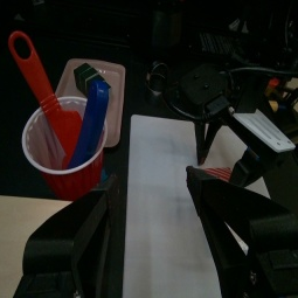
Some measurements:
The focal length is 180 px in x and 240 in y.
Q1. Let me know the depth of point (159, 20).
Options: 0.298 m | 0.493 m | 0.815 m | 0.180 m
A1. 0.493 m

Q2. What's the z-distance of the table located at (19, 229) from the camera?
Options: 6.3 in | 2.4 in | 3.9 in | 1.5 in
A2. 6.3 in

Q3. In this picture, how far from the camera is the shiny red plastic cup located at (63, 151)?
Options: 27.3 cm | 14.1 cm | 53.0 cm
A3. 27.3 cm

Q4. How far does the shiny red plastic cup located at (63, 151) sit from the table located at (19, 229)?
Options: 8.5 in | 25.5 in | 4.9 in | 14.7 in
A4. 4.9 in

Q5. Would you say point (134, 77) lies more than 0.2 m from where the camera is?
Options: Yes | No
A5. Yes

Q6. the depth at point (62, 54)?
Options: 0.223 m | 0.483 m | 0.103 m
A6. 0.483 m

